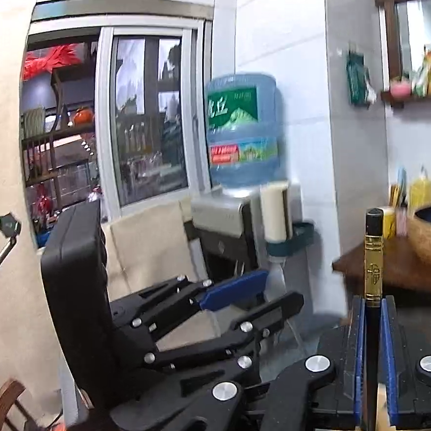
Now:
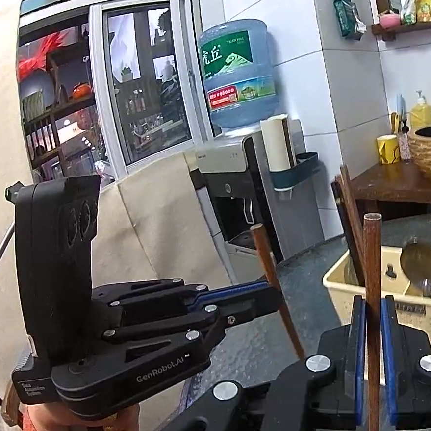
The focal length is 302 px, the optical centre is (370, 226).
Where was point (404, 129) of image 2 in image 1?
[403, 204]
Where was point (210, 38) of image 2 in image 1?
[218, 88]
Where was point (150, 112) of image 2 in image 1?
[150, 151]
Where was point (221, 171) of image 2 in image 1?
[216, 230]
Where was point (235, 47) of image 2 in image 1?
[241, 103]
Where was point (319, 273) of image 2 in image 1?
hidden
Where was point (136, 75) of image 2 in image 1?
[140, 110]
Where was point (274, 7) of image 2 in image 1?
[286, 62]
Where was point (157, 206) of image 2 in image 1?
[148, 254]
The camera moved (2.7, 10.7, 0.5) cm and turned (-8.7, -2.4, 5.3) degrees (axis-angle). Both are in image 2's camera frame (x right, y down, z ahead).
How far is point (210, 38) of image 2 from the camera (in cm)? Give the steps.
Same point in image 1: (218, 88)
Lens distortion: too large to triangulate
Depth: about 75.3 cm
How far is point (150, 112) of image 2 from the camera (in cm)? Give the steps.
Same point in image 1: (150, 151)
Lens distortion: too large to triangulate
Depth: about 88.0 cm
